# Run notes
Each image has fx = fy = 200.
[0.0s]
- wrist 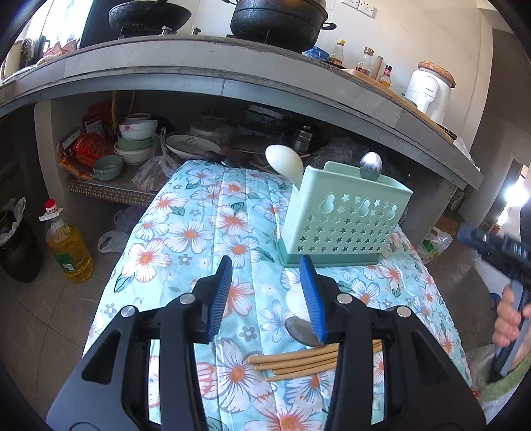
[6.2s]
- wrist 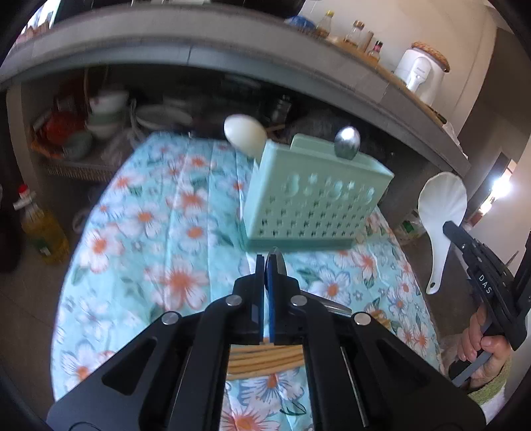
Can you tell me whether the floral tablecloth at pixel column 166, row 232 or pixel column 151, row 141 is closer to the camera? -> The floral tablecloth at pixel column 166, row 232.
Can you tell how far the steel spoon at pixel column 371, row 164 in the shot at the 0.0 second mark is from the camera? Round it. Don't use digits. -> Twenty-seven centimetres.
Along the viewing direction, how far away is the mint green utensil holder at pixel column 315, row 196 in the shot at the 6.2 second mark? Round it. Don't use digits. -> Twenty-three centimetres.
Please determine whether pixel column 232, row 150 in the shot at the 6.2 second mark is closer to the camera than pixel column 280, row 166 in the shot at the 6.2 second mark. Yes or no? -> No.
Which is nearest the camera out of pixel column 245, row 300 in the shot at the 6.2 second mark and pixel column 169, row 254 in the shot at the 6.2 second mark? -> Pixel column 245, row 300 in the shot at the 6.2 second mark.
